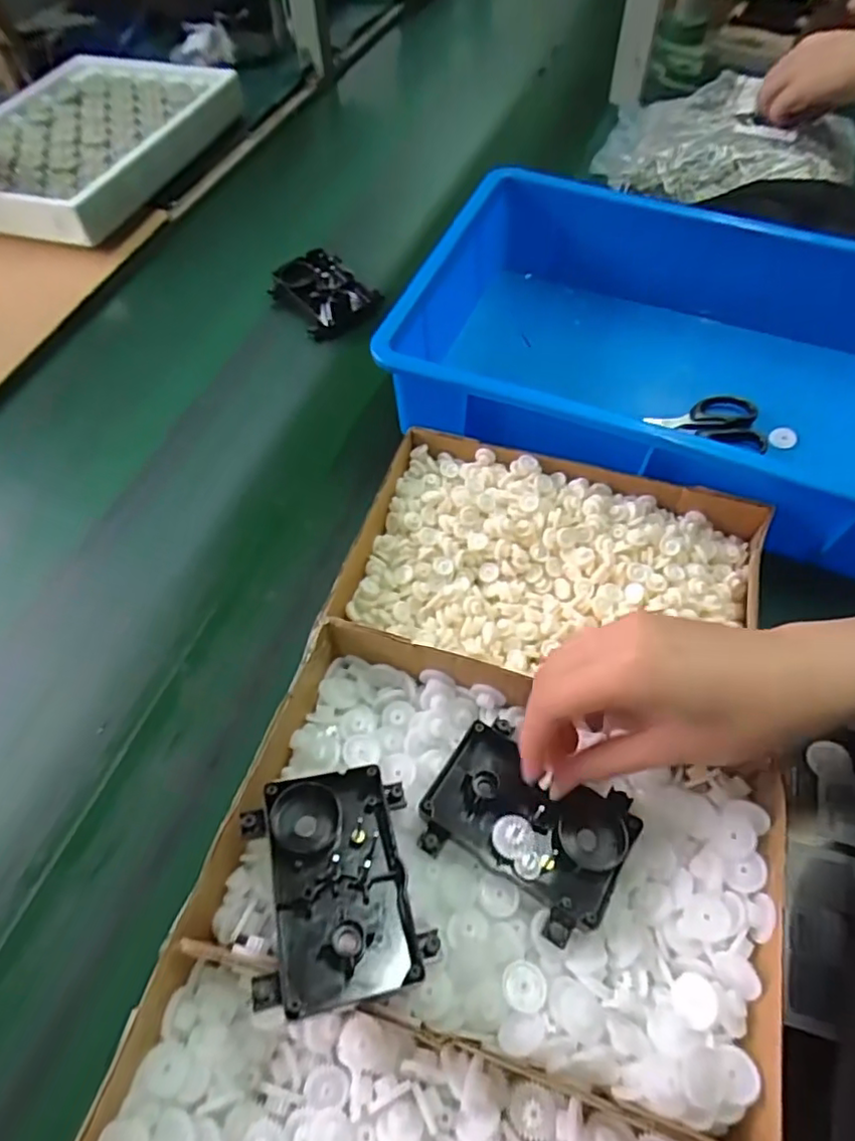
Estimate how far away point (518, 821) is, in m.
0.322
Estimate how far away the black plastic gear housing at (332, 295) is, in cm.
62.8
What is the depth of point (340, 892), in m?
0.290
